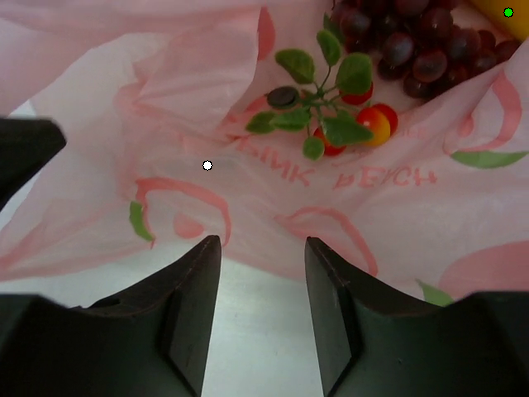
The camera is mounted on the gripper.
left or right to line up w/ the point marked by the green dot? right
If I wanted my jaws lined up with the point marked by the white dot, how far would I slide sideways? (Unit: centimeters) left 3.7 centimetres
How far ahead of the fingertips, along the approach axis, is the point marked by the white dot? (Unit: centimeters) 7.5 centimetres
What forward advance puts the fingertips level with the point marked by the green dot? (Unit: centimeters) 15.6 centimetres
